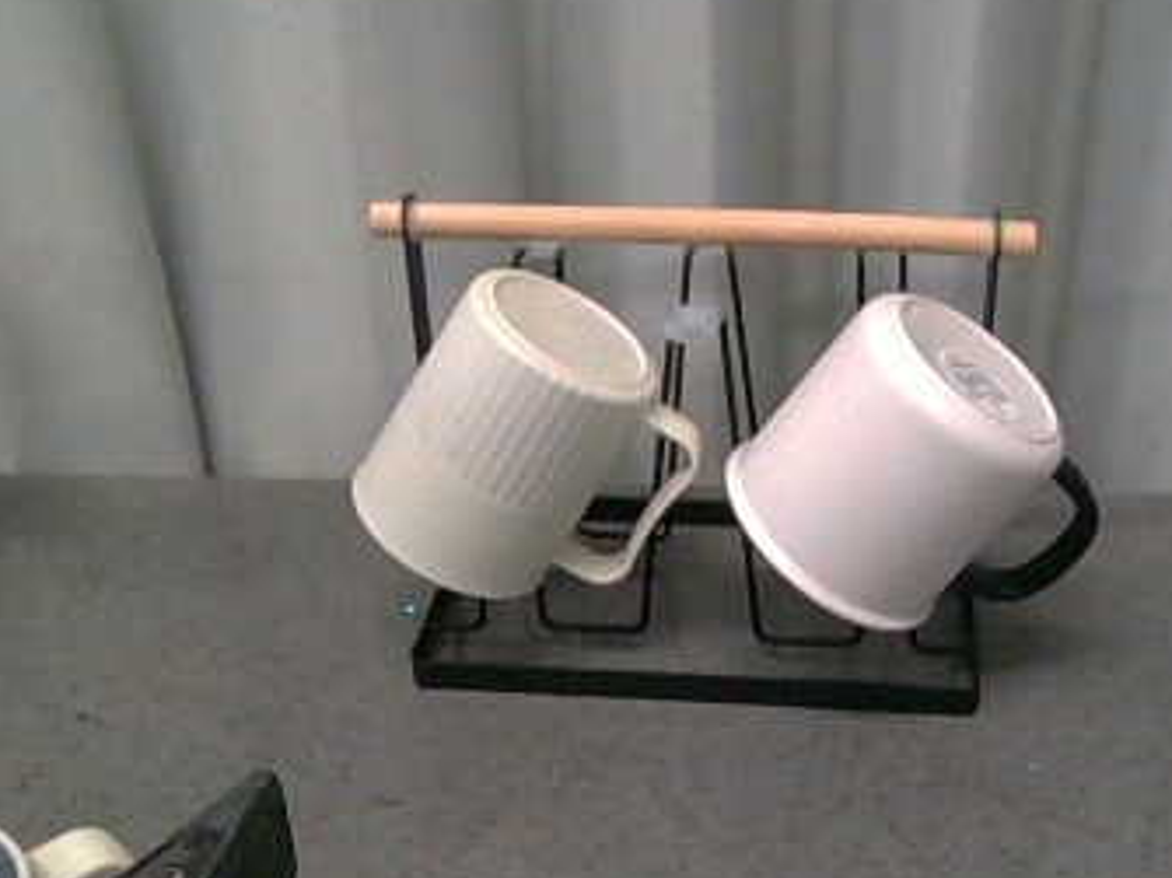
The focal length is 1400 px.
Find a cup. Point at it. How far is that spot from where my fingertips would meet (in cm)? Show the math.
Where the fingertips would meet: pixel (832, 808), depth ≈ 10.0 cm
Cup: pixel (530, 393), depth ≈ 46.7 cm
Ahead = object depth - fingertip depth = 46.7 - 10.0 = 36.7 cm
Right of the fingertips ≈ -7.2 cm
Down from the fingertips ≈ -5.7 cm
Distance = sqrt(ahead^2 + right^2 + down^2) = sqrt(36.7^2 + (-7.2)^2 + (-5.7)^2) = 37.8 cm
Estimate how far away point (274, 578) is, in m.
0.623
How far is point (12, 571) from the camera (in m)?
0.626
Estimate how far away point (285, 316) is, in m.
0.661
